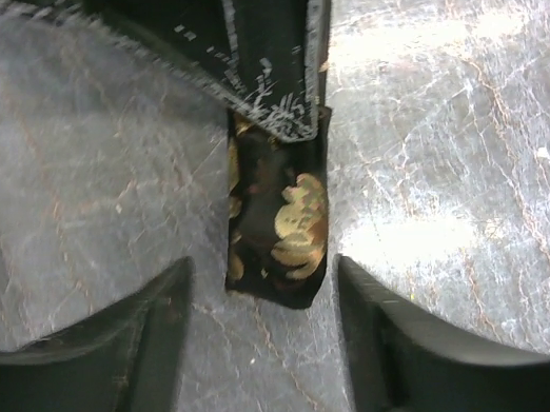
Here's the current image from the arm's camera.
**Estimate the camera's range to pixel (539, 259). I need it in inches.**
From the lens, pixel (539, 259) is about 6.9 in away.

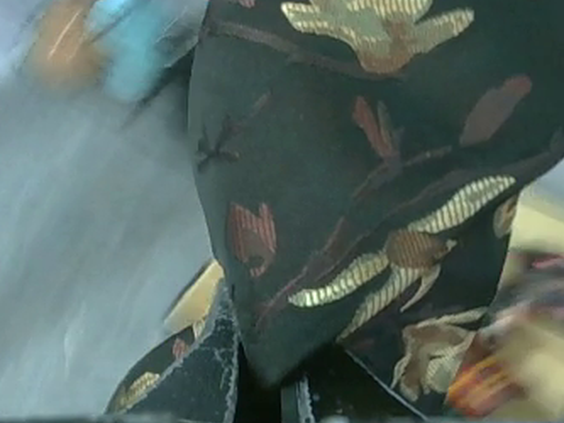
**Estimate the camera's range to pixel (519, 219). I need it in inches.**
From the lens, pixel (519, 219) is about 23.9 in away.

